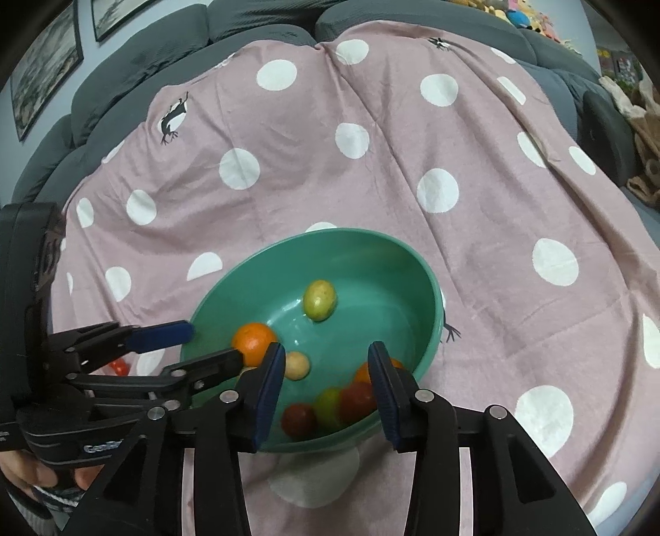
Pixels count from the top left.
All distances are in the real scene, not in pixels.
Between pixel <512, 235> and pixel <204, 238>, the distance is 48cm.
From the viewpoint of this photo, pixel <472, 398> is 17cm away.
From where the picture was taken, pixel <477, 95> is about 28cm away.
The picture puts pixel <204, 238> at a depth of 40cm.
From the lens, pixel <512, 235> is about 26cm away.
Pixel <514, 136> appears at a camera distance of 26cm.
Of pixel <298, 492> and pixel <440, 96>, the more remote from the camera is pixel <440, 96>.
